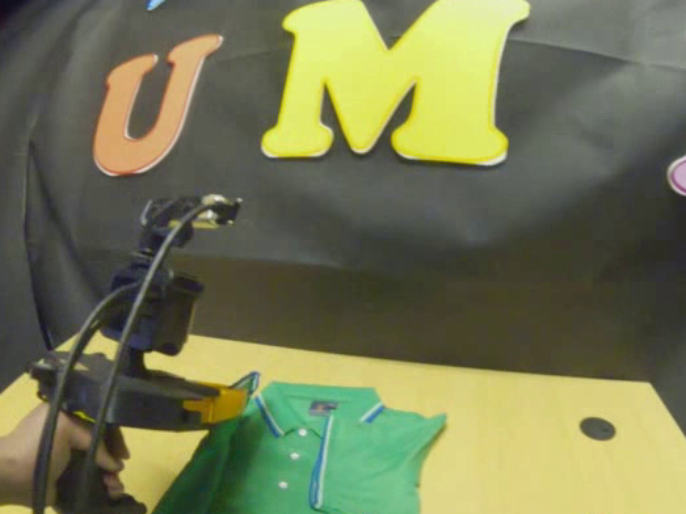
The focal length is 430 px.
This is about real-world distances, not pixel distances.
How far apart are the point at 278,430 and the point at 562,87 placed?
0.60 metres

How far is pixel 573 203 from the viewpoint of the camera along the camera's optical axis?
47.2 cm

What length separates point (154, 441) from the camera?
0.46 m

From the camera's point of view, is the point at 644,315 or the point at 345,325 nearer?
the point at 644,315

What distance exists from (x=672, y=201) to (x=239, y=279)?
64.8cm

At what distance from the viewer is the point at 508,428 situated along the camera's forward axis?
1.490 ft

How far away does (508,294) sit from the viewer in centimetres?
54.1

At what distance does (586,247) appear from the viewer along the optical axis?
48.2 cm

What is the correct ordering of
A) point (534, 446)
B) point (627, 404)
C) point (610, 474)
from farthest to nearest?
1. point (627, 404)
2. point (534, 446)
3. point (610, 474)

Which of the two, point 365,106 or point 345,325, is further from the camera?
point 345,325

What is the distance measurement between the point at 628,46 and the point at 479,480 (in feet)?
2.13

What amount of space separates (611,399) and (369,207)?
0.48 m

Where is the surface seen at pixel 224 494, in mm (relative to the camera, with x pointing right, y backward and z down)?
(-148, -369, 263)

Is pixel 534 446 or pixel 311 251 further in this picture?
pixel 311 251

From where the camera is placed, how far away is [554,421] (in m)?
0.46

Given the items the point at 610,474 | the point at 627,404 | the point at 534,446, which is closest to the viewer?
the point at 610,474

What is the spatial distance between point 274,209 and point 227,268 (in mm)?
138

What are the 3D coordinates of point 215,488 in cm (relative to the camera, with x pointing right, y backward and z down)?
(-16.0, -37.6, 25.9)

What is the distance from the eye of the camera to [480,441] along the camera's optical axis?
435mm

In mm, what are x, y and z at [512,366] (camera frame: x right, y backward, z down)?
(259, -589, 191)

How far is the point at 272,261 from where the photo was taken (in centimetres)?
64.3

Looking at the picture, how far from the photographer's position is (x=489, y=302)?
21.85 inches

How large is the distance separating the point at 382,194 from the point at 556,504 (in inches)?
18.87
